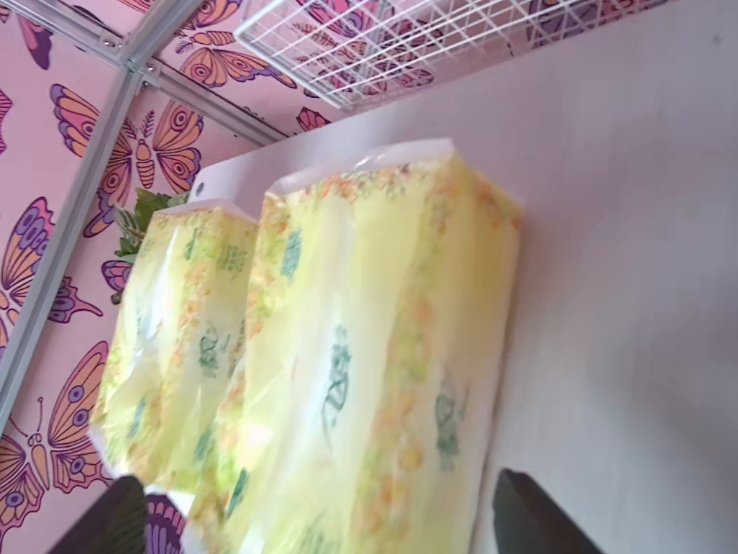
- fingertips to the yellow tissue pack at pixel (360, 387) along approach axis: 2.8 centimetres.
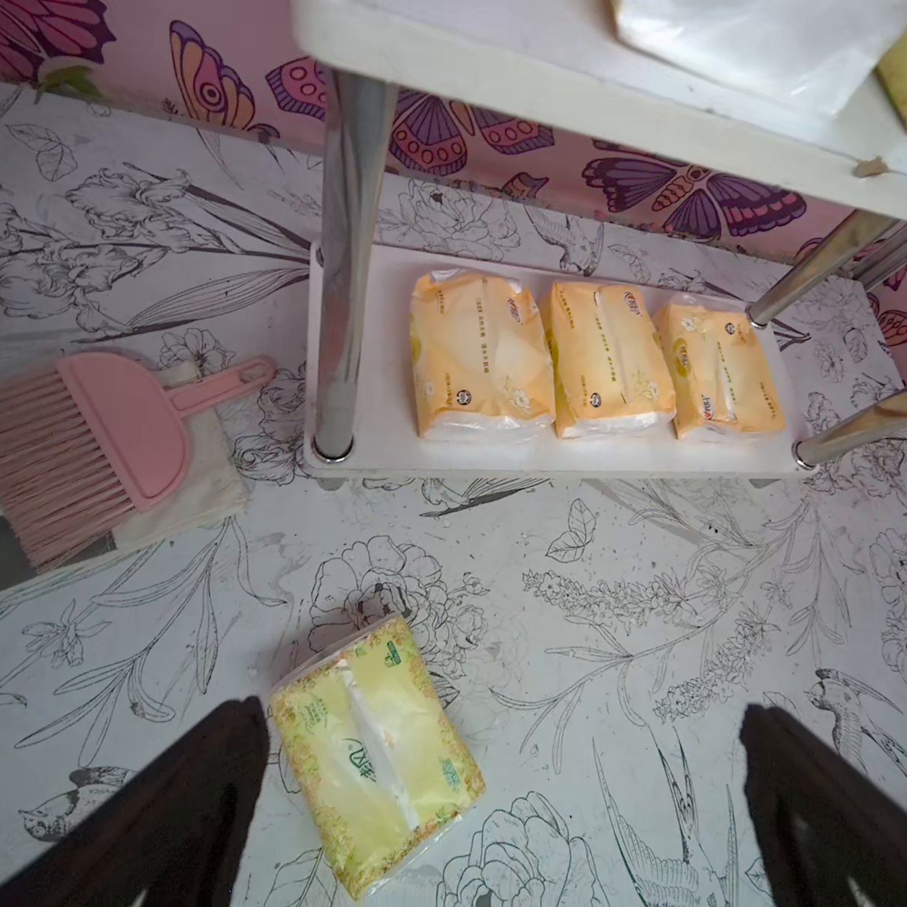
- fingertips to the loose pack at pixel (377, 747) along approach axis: 14.2 centimetres.
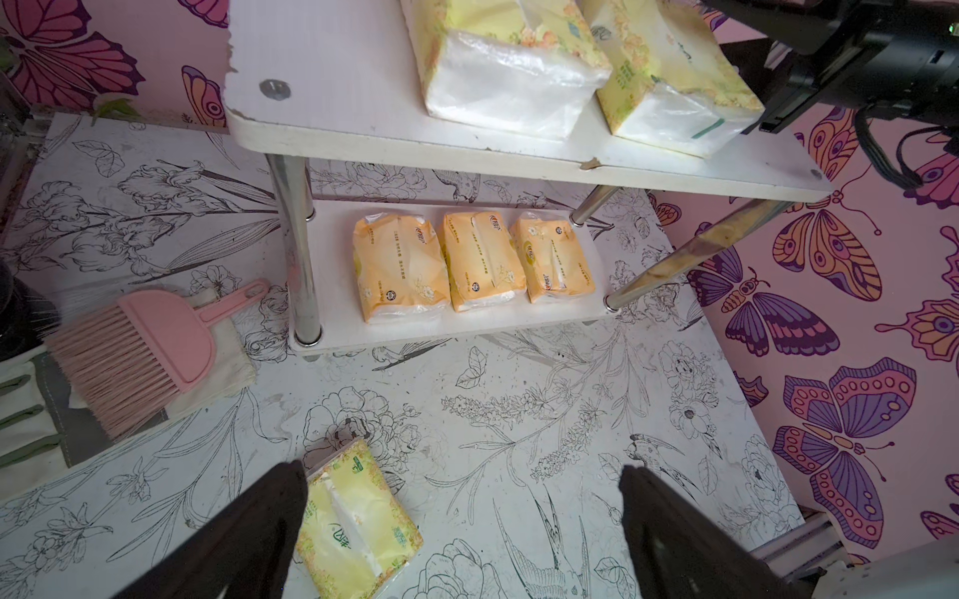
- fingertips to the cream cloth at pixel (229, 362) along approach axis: 25.5 centimetres.
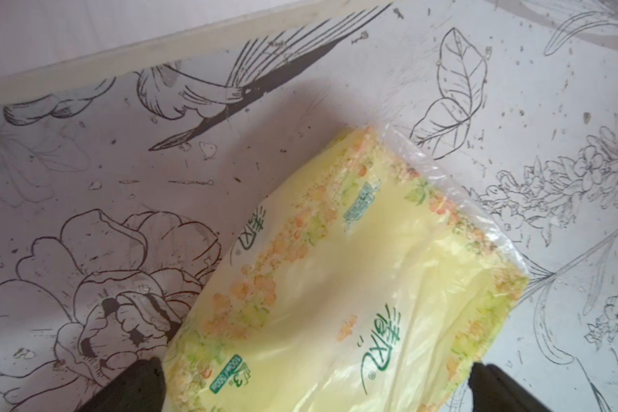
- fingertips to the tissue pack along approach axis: 2.9 centimetres.
